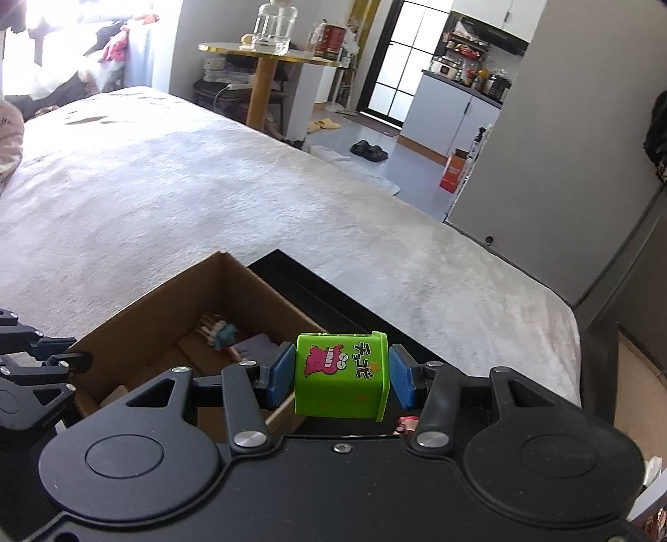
- For the spot at pixel column 576, row 153 and the green toy box at column 342, row 375, which is farther from the camera?
- the spot at pixel column 576, row 153
- Give the depth of the spot at pixel column 218, row 179 relative to the camera. (Unit: cm)
- 55.4 cm
- In terms of depth, which comes first from the camera: the spot at pixel column 474, row 154 or the spot at pixel column 405, row 54?
- the spot at pixel column 474, row 154
- What is the distance between the camera and the spot at pixel column 357, row 265 in cm?
- 48.0 cm
- Tell me the distance from the camera to the spot at pixel column 226, row 374. (Unit: cm)
- 8.7 cm
- Determine the distance from the spot at pixel column 218, row 179 to the green toy box at column 342, row 375. (Unit: cm)
- 54.5 cm
- Tell me the distance between the spot at pixel column 405, row 54 and the spot at pixel column 226, row 374. (Unit: cm)
- 323.8 cm
- What's the camera's distance to the spot at pixel column 157, row 42 in cm?
- 109.9 cm
